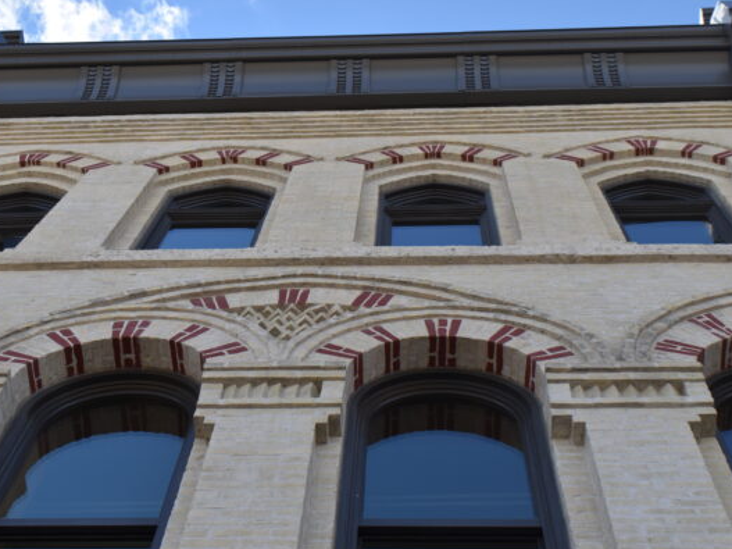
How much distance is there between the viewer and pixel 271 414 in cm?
743

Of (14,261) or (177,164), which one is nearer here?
(14,261)

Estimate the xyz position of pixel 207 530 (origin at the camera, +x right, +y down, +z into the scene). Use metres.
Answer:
(-0.92, 1.48, 6.30)

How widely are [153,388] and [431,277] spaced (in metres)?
2.67

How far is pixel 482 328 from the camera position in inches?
340

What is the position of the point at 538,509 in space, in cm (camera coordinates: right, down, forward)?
(110, 150, 694)

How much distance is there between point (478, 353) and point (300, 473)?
216 cm

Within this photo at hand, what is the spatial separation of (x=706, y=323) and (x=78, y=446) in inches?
196

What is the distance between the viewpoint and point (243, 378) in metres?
7.78

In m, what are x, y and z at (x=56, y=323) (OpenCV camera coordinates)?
(-2.56, 0.40, 9.01)

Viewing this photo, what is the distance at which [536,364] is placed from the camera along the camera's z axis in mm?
8000

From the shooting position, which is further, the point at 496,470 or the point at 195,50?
the point at 195,50

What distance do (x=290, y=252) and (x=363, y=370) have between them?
2277 millimetres

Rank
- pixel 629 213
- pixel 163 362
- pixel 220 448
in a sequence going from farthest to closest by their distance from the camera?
1. pixel 629 213
2. pixel 163 362
3. pixel 220 448

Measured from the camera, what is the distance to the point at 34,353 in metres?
8.53

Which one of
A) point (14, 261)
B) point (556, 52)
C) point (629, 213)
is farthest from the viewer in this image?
point (556, 52)

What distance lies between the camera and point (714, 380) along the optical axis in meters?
8.21

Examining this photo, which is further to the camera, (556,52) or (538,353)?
(556,52)

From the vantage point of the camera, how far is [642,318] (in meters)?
8.68

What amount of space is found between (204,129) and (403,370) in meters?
6.83

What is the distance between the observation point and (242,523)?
637 cm

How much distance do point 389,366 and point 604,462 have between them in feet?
7.09

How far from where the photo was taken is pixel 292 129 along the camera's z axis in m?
14.2
